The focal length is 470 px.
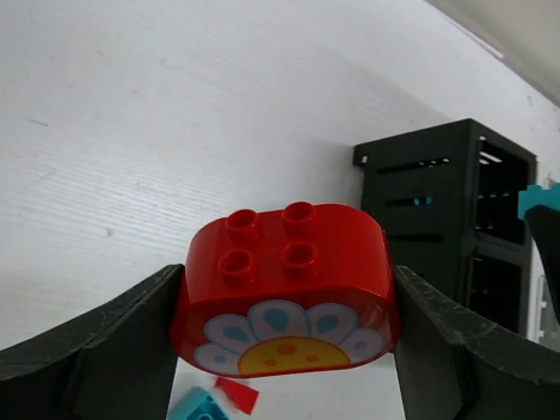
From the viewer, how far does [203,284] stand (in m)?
0.119

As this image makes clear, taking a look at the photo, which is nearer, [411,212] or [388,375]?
[411,212]

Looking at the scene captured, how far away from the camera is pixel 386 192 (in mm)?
412

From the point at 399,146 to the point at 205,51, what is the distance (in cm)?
18.1

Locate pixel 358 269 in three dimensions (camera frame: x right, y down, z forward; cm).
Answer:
(2.0, 1.5, 11.7)

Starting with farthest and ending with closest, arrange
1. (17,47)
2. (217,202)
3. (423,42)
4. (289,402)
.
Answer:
(423,42)
(289,402)
(217,202)
(17,47)

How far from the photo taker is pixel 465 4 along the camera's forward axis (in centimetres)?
57.7

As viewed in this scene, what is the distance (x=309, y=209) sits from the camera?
12.8cm

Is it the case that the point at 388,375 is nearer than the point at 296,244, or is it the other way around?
the point at 296,244

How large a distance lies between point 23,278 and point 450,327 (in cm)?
28.3

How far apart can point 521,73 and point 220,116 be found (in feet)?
1.640

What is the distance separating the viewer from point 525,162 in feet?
1.313

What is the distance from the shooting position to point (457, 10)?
585mm

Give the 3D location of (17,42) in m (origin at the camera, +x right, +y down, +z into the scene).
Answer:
(-0.165, -0.106, 0.304)

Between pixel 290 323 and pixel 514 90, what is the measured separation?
64.8 cm

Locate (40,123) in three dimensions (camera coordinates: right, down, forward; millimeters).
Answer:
(-154, -55, 308)

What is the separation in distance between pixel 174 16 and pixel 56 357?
33.7cm

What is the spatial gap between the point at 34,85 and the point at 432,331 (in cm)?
30.3

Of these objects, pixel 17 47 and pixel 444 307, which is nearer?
pixel 444 307

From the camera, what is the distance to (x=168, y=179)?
0.353 metres

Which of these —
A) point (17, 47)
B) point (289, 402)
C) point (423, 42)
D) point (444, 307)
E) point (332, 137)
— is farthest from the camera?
point (423, 42)

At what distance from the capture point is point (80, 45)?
325mm

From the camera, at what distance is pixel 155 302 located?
0.388 ft
